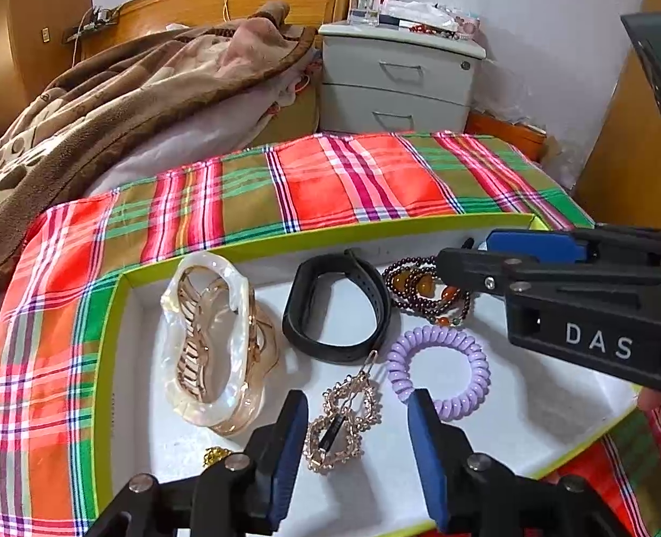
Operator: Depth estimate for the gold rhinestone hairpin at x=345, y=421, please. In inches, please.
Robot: 5.4 in.
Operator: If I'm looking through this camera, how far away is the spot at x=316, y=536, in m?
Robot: 0.104 m.
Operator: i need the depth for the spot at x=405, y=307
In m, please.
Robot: 0.183 m.
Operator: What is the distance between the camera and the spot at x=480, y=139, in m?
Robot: 0.360 m.
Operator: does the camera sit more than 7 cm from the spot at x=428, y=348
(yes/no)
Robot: Yes.
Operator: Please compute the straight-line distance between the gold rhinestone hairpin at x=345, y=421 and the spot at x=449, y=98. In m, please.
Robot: 0.821 m.
